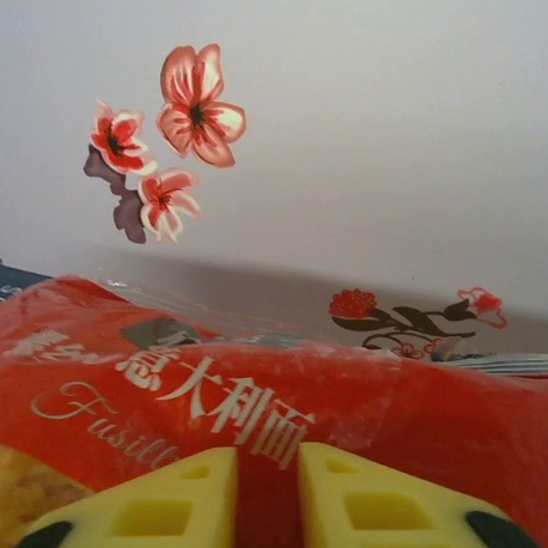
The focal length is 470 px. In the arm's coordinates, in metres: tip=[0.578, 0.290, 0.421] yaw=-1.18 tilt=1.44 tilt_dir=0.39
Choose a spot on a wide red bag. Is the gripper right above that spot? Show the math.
Wide red bag: pixel (233, 393)
Where the gripper would land: (268, 467)
Gap right in the image ≈ -0.007 m
Gap up in the image ≈ 0.015 m
Image right, in the arm's axes = (cos(yaw), sin(yaw)) = (cos(-1.18), sin(-1.18)) = (0.381, -0.925)
Image up, in the arm's axes = (-sin(yaw), cos(yaw)) = (0.925, 0.381)
Move = gap right × image right + gap up × image up = -0.007 × (0.381, -0.925) + 0.015 × (0.925, 0.381) = (0.011, 0.012) m
New position = tip + move = (0.578, 0.290) + (0.011, 0.012) = (0.589, 0.302) m
Length of the move = √(0.011² + 0.012²) = 0.016 m
Lined up (within 0.02 m)? 0.016 < 0.02, so yes
